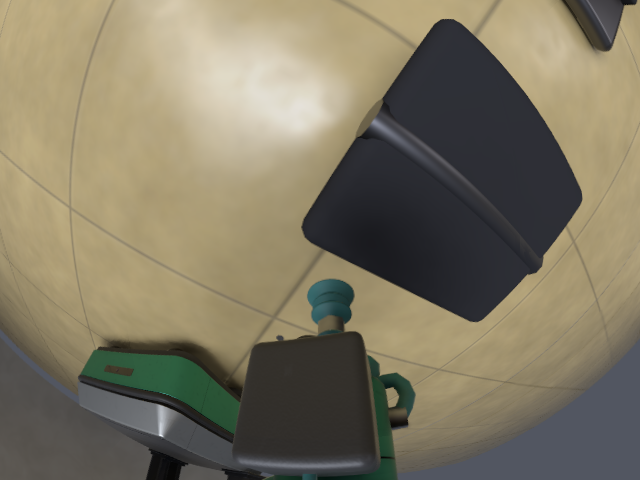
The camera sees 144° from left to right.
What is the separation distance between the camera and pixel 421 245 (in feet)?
0.669

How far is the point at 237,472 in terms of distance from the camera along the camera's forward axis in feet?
1.681

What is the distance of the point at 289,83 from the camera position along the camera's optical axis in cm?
26.8

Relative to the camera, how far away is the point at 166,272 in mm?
422

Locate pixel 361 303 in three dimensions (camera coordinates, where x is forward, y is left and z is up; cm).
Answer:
(45.5, -7.6, -11.7)

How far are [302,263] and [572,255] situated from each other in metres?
0.650

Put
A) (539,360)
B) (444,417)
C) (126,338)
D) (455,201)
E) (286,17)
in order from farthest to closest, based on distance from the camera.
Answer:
(444,417)
(539,360)
(126,338)
(286,17)
(455,201)

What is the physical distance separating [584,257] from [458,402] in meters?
0.741

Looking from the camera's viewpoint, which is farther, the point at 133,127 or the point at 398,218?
the point at 133,127

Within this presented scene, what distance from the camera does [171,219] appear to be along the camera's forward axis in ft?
1.195

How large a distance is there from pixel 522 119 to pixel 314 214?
0.633ft

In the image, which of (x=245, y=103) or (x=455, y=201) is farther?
(x=245, y=103)

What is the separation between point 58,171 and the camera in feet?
0.990

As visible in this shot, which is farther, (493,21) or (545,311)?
(545,311)

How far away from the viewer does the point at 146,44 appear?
0.219 meters

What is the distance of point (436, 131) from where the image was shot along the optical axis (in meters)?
0.156

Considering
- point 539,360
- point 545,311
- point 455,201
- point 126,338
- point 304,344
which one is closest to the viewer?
point 304,344

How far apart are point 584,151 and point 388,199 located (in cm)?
49.2

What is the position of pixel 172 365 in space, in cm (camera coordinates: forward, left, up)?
(45.7, 33.1, -28.1)

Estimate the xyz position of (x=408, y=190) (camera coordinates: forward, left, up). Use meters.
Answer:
(0.179, -0.066, 0.037)

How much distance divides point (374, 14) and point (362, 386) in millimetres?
353

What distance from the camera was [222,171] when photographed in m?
0.326

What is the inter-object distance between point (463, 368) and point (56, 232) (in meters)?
1.170
